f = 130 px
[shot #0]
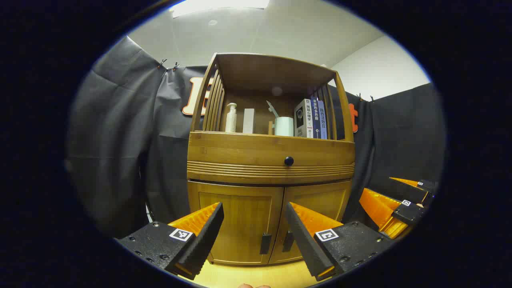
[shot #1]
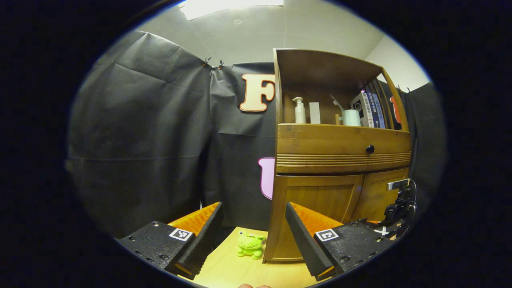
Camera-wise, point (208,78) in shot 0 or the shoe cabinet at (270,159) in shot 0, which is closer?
the shoe cabinet at (270,159) in shot 0
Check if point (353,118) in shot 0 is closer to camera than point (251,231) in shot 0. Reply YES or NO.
NO
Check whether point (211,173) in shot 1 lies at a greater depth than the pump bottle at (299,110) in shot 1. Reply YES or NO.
YES
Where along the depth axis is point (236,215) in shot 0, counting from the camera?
roughly 32.8 centimeters
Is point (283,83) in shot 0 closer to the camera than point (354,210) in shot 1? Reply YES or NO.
NO
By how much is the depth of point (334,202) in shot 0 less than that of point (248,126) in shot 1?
41.4 centimeters
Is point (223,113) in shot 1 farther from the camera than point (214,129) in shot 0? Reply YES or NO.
YES
